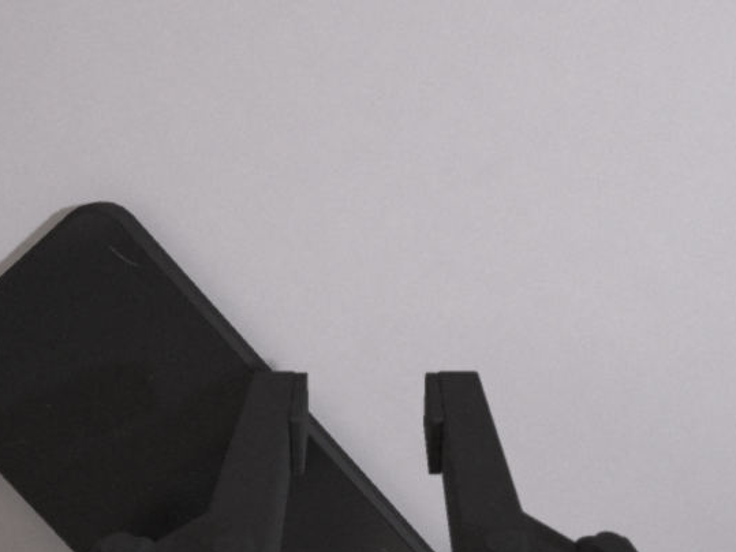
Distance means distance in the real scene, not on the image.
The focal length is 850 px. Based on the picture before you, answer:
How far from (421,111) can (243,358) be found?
0.07 meters

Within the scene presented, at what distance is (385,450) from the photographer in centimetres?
21.8

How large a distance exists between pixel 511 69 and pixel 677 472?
109 millimetres

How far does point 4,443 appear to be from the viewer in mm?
216

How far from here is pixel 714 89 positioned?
19.8cm

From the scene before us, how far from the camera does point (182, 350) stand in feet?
0.69

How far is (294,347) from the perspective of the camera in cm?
21.5

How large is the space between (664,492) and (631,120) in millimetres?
94

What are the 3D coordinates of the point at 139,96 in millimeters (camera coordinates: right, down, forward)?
(-56, -44, 207)

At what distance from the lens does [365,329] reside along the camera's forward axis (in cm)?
21.3

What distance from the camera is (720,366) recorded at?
0.21 metres

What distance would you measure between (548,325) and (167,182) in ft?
0.33

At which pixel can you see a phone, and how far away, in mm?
(153, 418), 212 mm

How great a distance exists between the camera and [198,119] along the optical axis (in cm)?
20.7

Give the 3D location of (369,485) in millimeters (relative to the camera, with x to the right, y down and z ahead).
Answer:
(0, 52, 215)
